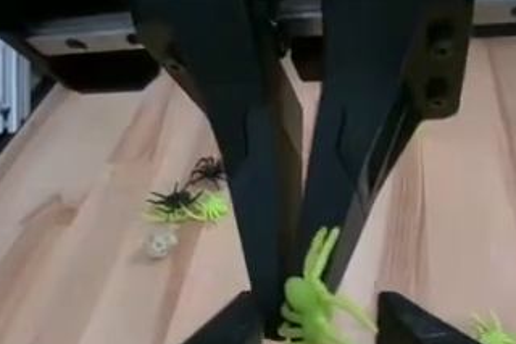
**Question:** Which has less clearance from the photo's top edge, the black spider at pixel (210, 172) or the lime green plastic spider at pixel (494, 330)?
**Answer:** the black spider

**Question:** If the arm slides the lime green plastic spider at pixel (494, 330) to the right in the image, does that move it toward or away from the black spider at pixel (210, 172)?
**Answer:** away from

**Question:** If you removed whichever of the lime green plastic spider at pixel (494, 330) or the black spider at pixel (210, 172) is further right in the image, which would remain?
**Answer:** the black spider

